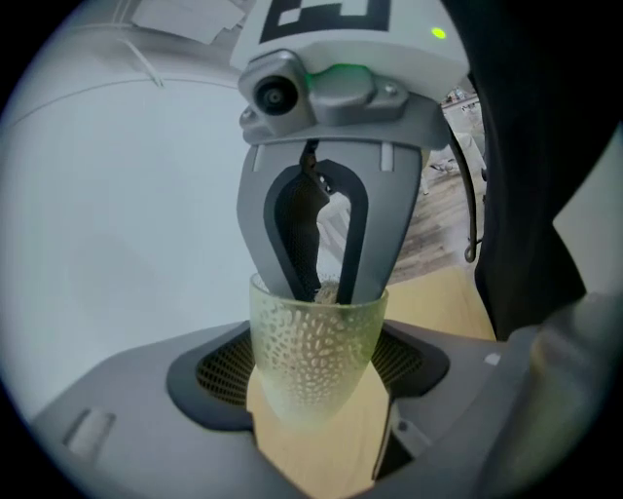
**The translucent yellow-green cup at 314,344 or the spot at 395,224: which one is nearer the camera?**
The translucent yellow-green cup at 314,344.

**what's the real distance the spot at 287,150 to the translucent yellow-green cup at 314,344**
97 mm.

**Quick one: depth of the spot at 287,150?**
77 mm.

